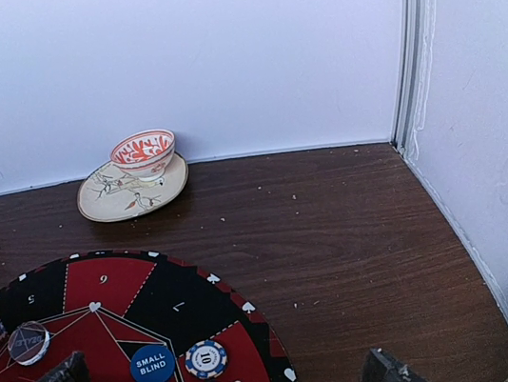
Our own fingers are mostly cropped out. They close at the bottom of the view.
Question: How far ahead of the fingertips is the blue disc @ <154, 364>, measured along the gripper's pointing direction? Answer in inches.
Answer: 6 inches

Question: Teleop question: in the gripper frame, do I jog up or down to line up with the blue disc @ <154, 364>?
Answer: down

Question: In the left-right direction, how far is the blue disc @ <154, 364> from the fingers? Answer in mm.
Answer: 73 millimetres left

